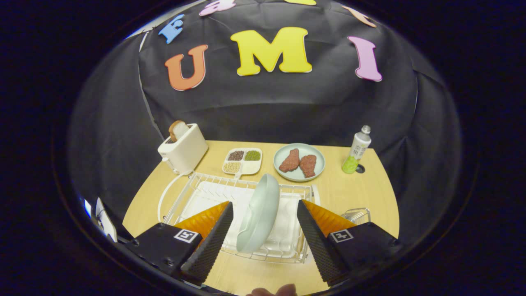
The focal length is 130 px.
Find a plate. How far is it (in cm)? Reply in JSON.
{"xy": [294, 176], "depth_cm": 47.2}
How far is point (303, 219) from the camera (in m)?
0.111
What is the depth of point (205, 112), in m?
0.678
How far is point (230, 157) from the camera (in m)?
0.584
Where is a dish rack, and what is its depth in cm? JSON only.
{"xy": [208, 189], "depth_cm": 43.5}
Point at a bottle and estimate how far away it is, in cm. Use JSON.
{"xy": [362, 139], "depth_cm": 35.0}
